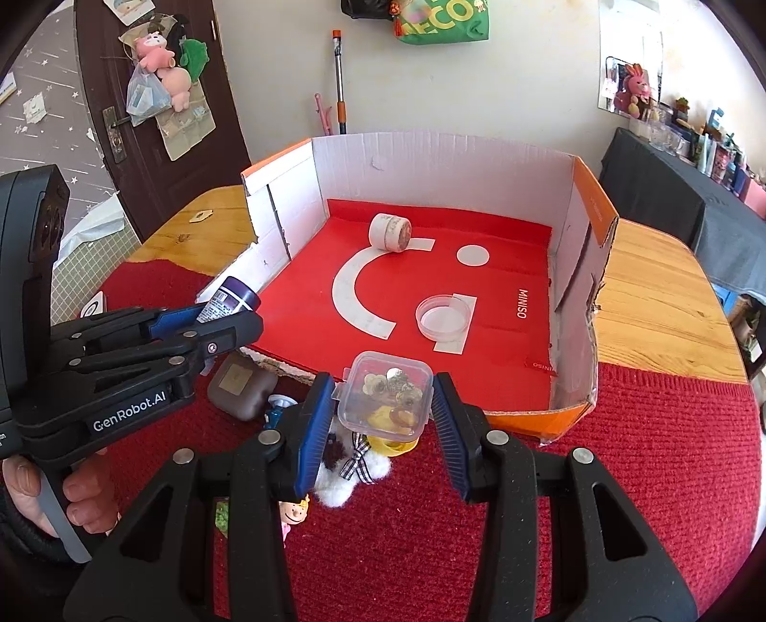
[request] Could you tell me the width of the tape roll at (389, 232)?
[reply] approximately 4.1cm
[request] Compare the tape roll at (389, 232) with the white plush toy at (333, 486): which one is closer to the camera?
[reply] the white plush toy
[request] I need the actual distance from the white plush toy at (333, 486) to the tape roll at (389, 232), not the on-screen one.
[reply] approximately 21.6cm
